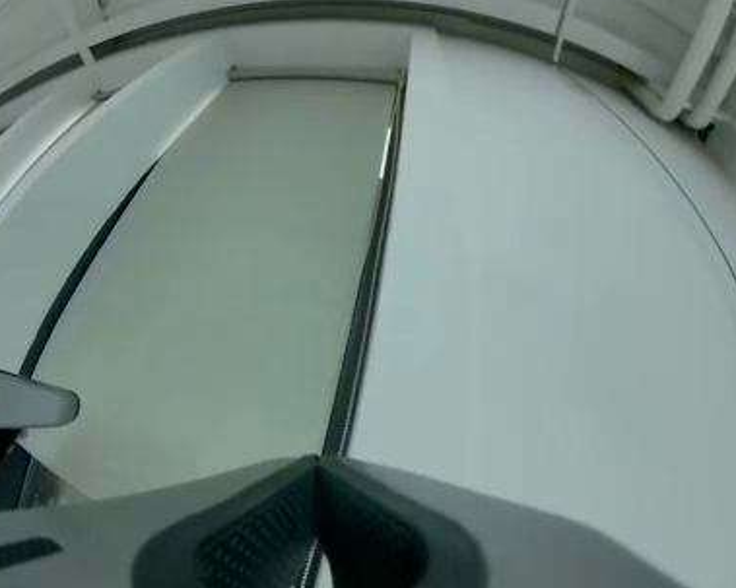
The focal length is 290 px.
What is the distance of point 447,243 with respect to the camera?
33.3 centimetres

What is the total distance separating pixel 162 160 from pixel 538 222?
1016 mm

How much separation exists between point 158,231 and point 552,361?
820 mm

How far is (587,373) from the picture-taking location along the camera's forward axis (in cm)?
26.4

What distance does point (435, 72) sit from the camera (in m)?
0.64

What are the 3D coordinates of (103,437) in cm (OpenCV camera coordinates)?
(-49.3, 27.1, 37.9)

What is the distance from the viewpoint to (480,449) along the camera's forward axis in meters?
0.22

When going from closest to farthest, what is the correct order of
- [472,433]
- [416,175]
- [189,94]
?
1. [472,433]
2. [416,175]
3. [189,94]

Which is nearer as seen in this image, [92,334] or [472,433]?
[472,433]

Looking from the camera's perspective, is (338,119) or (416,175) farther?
(338,119)

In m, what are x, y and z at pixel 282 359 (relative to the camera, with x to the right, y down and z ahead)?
(-0.152, 0.119, 0.499)

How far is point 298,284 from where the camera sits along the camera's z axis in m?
0.58

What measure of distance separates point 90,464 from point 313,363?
49.0cm

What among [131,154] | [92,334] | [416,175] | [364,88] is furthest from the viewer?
[364,88]

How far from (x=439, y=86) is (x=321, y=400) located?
70.6cm

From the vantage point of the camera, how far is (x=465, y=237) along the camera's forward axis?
13.44 inches

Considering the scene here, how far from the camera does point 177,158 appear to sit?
0.76 meters

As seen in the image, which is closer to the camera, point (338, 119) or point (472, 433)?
point (472, 433)

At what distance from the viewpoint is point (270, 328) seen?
52.5cm

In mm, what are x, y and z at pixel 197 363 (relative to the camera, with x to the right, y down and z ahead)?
(-315, 129, 475)

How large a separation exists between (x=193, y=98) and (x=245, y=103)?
0.660ft

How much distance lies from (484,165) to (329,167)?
45.4 centimetres

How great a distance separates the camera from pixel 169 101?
0.76m
